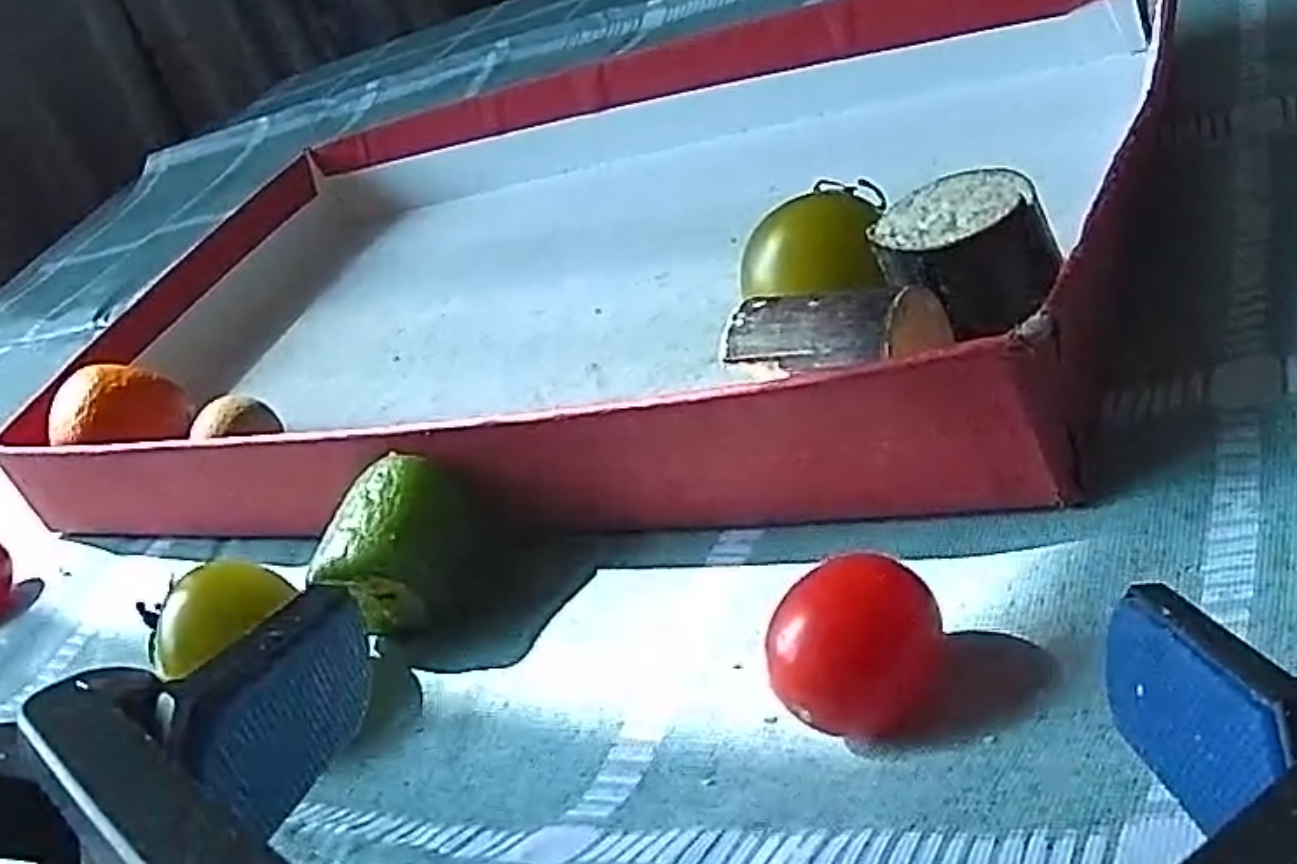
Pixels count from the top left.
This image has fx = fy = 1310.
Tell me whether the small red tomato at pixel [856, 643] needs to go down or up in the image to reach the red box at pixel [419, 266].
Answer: Up.
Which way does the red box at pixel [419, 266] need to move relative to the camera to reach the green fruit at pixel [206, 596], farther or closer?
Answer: Closer.
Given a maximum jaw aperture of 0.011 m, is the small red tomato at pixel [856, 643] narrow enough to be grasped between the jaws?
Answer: No.
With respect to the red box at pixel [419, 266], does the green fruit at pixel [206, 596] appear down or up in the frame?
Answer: Down.
